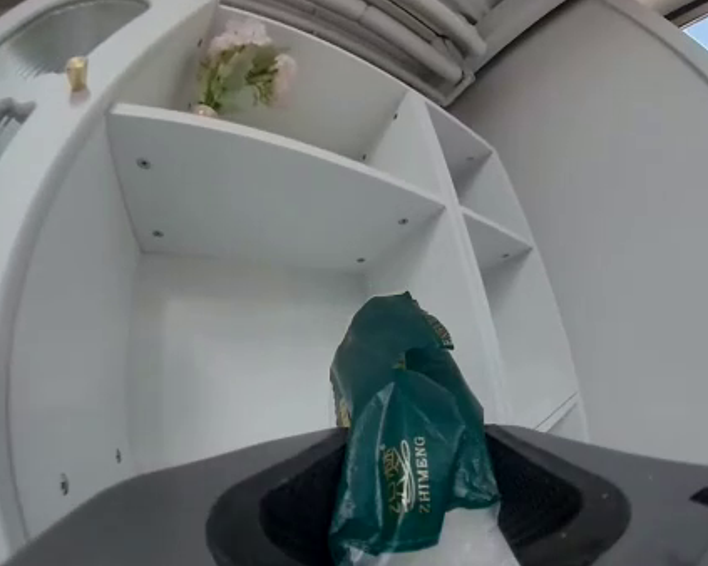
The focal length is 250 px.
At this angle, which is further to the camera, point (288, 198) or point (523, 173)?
point (523, 173)

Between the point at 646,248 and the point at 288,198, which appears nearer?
the point at 288,198

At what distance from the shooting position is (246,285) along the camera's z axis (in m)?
0.42

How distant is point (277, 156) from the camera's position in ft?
0.85

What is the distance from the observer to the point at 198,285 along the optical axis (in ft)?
1.25

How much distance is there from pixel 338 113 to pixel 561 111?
0.88m

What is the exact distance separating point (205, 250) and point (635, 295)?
39.99 inches

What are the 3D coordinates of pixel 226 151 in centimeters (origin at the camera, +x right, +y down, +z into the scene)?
(-13.3, -13.1, 24.2)

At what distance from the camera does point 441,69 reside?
0.88 m

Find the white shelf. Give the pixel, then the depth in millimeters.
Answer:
(277, 196), 313 millimeters

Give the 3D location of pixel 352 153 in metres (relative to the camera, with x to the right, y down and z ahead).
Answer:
(-0.014, -0.324, 0.608)

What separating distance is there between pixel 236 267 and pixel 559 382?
644 millimetres

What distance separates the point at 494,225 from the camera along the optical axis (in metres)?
0.42

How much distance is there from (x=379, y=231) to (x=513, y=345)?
39.7 cm

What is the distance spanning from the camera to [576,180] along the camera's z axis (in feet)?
2.01

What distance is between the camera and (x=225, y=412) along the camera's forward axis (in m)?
0.33

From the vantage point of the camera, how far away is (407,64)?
0.92 metres

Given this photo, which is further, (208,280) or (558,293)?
(558,293)
